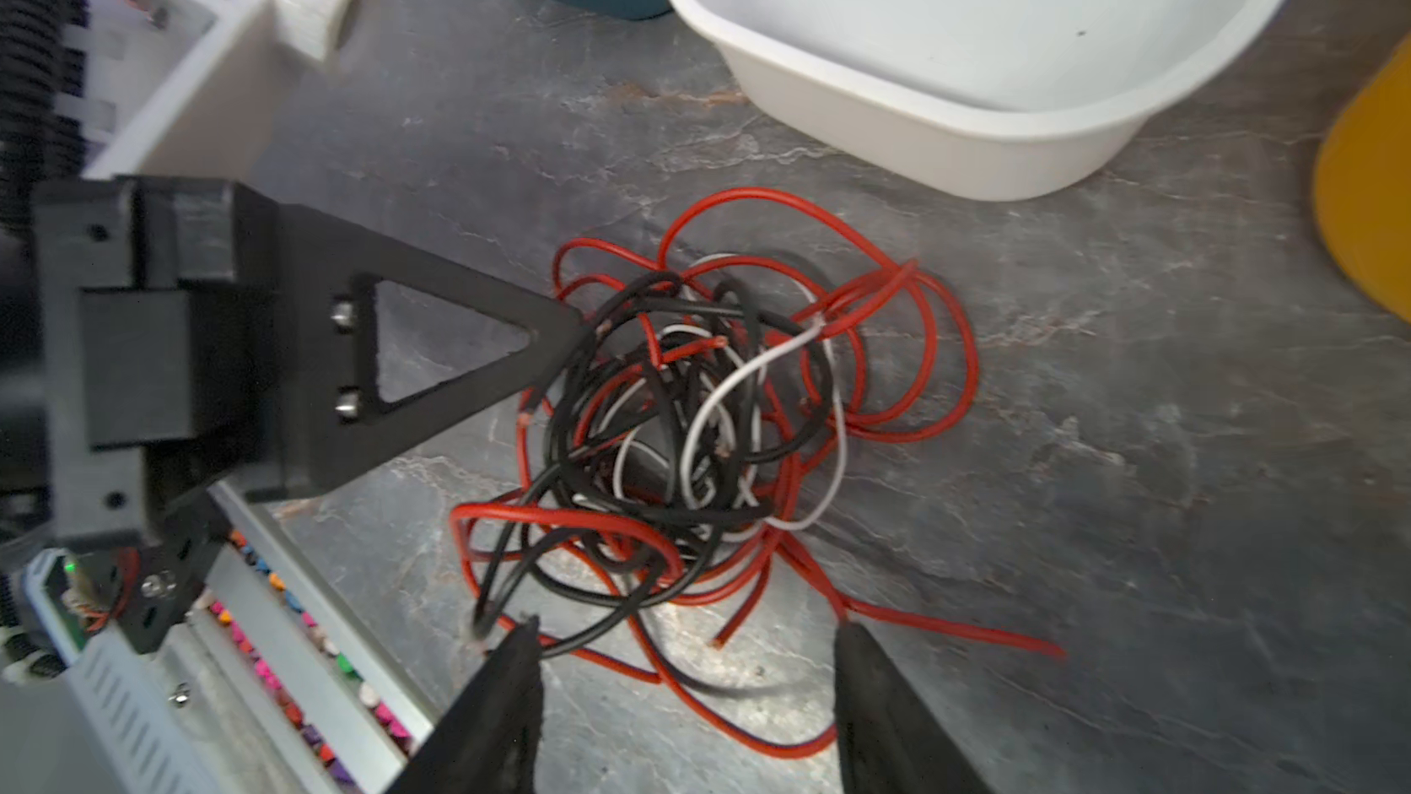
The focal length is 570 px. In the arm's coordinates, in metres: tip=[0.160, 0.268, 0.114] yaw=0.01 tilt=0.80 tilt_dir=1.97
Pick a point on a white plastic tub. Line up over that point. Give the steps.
White plastic tub: pixel (963, 134)
Spot straight below the gripper: (793, 575)
Offset right in the image ≈ 0.058 m
Offset up in the image ≈ 0.101 m
Image right, in the arm's axes = (cos(yaw), sin(yaw)) = (cos(0.01), sin(0.01)) = (1.000, 0.010)
Image up, in the arm's axes = (-sin(yaw), cos(yaw)) = (-0.010, 1.000)
Move = offset right × image right + offset up × image up = 0.058 × (1.000, 0.010) + 0.101 × (-0.010, 1.000) = (0.057, 0.102) m
Target = tip + move = (0.160, 0.268) + (0.057, 0.102) = (0.217, 0.370) m
Distance to move = √(0.057² + 0.102²) = 0.117 m
Lined up already (within 0.02 m)? 0.117 ≥ 0.02, so no
